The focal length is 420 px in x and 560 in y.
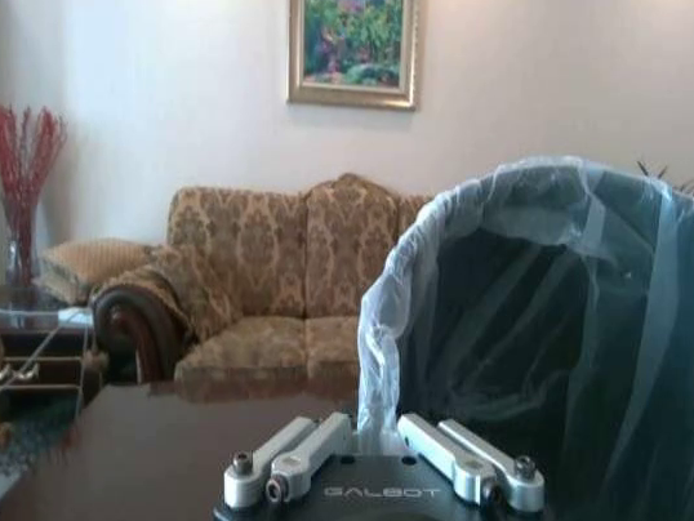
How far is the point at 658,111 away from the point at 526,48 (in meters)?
1.045

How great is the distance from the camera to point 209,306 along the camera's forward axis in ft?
6.346

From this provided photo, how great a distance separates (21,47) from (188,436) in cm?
235.4

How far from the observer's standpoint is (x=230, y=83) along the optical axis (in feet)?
8.414

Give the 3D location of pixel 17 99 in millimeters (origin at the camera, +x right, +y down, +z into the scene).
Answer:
(-1899, -694, 2417)

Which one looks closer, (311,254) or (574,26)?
(311,254)

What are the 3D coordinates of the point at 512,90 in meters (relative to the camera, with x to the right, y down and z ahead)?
(1.095, -0.842, 2.786)

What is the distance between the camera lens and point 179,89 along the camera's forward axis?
2.528 meters

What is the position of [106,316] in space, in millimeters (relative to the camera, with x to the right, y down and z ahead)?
(-979, 171, 1702)

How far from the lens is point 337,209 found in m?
2.422

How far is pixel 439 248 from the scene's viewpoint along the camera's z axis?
0.911 feet

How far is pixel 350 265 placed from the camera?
239.1 centimetres

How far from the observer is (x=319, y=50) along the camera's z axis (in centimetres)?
260.3

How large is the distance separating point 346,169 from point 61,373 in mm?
1716

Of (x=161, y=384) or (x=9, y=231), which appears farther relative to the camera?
(x=9, y=231)

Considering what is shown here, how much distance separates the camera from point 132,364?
175.9 cm

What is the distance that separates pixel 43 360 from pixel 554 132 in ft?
10.017

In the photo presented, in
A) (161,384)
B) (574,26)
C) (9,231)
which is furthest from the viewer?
(574,26)

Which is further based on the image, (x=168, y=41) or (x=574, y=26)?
(x=574, y=26)

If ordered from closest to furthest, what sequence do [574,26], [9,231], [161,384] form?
[161,384] < [9,231] < [574,26]

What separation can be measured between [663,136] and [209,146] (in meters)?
3.099

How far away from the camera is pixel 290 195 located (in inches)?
95.86

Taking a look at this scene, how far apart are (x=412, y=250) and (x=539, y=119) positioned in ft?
9.656
